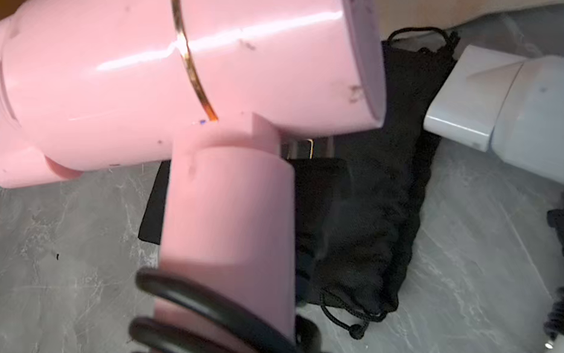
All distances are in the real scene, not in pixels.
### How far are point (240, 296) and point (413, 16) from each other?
~33.1 centimetres

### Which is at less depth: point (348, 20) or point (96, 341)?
point (348, 20)

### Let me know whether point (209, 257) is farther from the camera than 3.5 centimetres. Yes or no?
yes

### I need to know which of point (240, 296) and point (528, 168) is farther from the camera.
point (528, 168)

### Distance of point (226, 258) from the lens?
~8.3 centimetres

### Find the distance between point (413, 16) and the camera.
~35.3 centimetres

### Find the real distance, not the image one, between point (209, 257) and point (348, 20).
~5.2 centimetres

